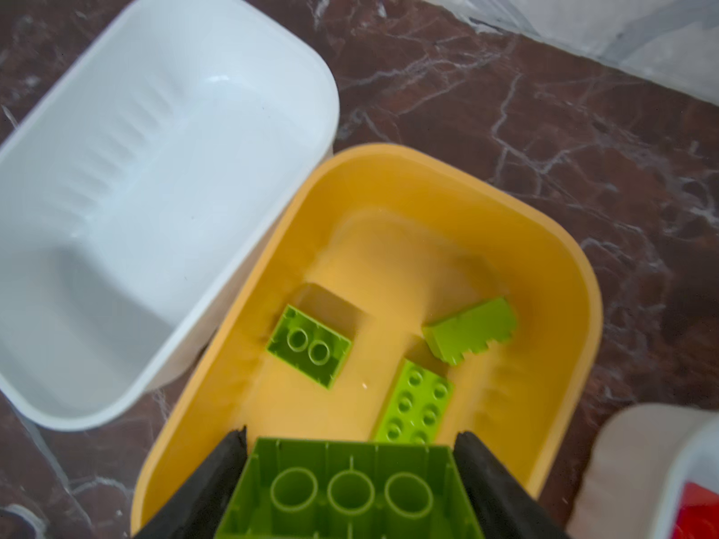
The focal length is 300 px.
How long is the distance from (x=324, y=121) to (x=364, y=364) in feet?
0.483

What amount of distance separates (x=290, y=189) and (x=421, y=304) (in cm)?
11.3

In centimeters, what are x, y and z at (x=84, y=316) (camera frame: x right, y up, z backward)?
(-20.6, -3.3, -21.8)

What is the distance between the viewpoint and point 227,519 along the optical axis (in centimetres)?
6.7

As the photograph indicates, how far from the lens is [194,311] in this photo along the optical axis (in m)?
0.155

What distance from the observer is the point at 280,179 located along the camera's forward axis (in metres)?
0.232

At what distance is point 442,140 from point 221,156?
173 mm

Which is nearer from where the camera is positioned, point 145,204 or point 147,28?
point 147,28

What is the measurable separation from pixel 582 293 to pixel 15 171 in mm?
335

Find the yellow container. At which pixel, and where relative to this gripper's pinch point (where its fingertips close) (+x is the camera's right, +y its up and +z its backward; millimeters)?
[569,261], offset (110, 55, -63)

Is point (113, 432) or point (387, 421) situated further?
point (113, 432)

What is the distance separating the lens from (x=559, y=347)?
161 mm

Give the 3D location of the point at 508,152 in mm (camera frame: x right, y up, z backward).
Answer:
(112, 82, -235)

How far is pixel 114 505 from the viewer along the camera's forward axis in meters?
0.202

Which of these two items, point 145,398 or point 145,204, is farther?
point 145,204

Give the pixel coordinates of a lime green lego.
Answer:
[348,494]

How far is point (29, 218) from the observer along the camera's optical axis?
200mm

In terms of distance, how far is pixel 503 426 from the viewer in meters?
0.171

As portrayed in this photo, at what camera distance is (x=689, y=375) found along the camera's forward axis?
0.676 feet
